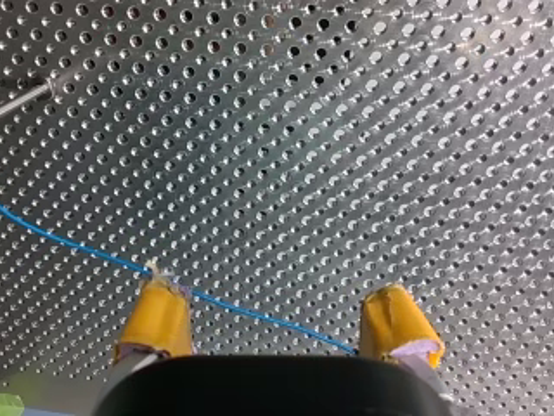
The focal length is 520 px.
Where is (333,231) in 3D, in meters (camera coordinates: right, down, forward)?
(0.048, 0.020, 0.443)

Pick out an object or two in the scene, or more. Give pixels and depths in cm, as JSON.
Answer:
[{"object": "post", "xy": [4, 108], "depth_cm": 36.5}]

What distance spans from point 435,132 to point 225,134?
6.35 inches

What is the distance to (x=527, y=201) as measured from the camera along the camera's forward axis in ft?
1.34

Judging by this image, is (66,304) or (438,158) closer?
(438,158)

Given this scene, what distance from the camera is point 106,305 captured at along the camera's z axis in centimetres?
51.5

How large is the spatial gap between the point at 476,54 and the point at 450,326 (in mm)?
238

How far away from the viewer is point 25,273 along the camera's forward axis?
51.0cm

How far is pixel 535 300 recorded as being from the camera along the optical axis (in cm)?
44.8

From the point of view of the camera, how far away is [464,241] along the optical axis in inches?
17.02

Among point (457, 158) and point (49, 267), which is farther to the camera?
point (49, 267)

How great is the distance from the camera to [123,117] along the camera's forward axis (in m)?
0.43

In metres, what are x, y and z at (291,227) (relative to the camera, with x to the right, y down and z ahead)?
(0.013, 0.017, 0.449)

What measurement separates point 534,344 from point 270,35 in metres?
0.35

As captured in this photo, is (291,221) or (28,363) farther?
(28,363)

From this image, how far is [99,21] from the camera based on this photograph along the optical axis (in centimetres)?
39.1

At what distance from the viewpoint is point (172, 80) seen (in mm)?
404

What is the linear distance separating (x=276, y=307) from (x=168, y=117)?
200 millimetres
